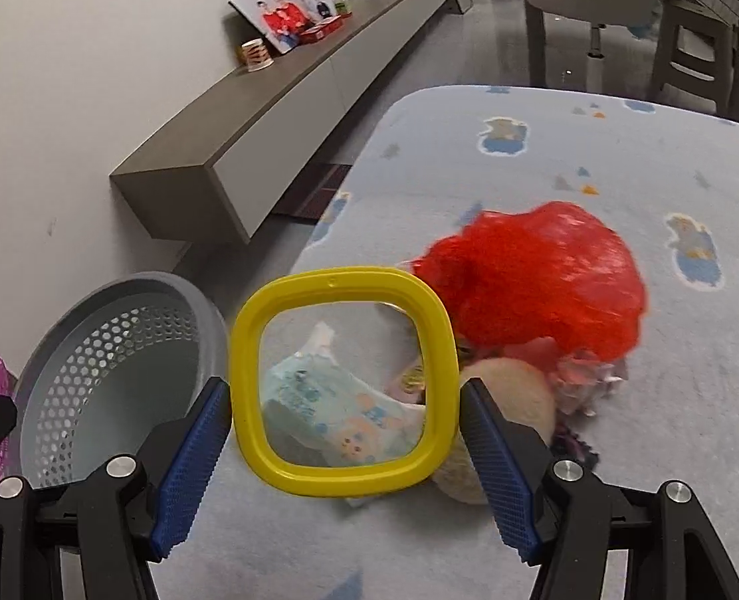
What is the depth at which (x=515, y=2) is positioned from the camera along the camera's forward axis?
2.559 meters

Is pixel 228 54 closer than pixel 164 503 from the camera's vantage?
No

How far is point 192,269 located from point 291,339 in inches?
33.58

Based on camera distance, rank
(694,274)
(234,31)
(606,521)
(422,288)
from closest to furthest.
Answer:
(606,521) → (422,288) → (694,274) → (234,31)

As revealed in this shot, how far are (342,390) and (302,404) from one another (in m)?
0.023

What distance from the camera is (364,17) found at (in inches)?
45.85

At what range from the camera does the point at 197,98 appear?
3.042 ft

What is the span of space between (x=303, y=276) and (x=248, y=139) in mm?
720

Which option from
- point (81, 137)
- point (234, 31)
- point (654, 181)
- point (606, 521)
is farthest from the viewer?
point (234, 31)

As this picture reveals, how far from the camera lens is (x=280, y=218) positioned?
44.22 inches

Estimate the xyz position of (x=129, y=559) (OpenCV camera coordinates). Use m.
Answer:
(-0.037, 0.042, 0.047)

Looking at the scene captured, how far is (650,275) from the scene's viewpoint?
10.27 inches

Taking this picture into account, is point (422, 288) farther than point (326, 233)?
No

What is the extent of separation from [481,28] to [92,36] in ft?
7.539

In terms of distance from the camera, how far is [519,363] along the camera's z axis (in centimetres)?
18.7

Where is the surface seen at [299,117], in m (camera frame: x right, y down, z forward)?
(-0.159, -0.422, 0.872)

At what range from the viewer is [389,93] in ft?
5.102

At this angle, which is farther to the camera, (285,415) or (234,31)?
(234,31)

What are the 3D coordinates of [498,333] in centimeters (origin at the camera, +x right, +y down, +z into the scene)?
(7.1, 1.8, 21.8)

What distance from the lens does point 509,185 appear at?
1.160 feet

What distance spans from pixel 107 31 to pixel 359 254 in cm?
85.0

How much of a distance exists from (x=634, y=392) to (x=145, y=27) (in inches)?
43.96

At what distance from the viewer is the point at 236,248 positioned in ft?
3.539
